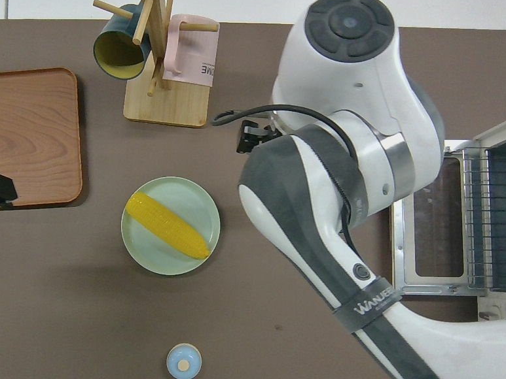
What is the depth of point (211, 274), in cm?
84.6
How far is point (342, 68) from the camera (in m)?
0.36
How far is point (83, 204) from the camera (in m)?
0.85
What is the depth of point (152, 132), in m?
0.87
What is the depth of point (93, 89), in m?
0.88
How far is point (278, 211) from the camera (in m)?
0.36
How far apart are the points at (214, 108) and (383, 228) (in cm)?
39.7
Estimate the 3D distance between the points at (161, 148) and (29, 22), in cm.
36.0
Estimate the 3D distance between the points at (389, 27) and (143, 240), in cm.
59.1
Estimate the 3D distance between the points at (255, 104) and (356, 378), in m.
0.55
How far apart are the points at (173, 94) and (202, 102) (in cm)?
5.8
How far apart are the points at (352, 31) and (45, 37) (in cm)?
71.5
